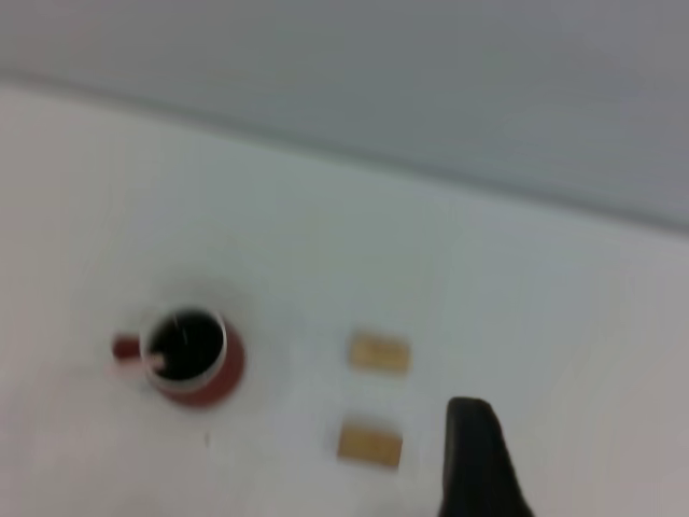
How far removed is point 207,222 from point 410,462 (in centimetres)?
35.7

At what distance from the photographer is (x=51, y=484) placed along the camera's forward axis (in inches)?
26.14

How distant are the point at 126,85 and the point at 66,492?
1.541ft

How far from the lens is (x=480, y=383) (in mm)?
712

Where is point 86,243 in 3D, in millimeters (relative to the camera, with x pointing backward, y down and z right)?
(-762, -23, -291)

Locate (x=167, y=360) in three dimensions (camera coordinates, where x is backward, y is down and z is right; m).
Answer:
(-0.644, 0.094, -0.168)

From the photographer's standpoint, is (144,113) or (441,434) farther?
(144,113)

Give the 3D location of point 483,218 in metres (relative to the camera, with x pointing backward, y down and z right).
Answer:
(-0.790, -0.055, 0.175)

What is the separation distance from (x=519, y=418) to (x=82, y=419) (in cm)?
45.9

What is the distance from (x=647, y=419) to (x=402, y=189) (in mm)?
372

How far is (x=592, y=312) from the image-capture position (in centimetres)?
74.6

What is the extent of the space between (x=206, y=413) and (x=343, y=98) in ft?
1.219

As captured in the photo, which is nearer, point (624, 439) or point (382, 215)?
point (624, 439)

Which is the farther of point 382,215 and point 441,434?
point 382,215

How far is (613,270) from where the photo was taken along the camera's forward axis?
0.767 m

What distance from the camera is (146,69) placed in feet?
2.507

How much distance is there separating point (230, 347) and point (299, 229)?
188mm

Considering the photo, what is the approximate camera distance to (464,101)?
682mm

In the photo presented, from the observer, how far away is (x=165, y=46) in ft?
2.355

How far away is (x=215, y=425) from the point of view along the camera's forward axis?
689 mm

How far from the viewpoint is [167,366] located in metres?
0.639
